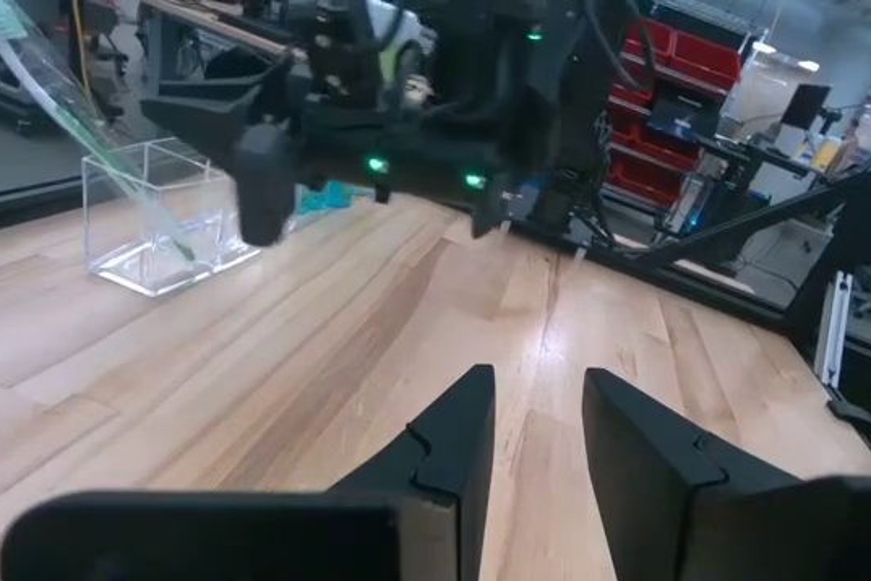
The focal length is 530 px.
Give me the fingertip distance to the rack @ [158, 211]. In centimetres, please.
34.2 cm
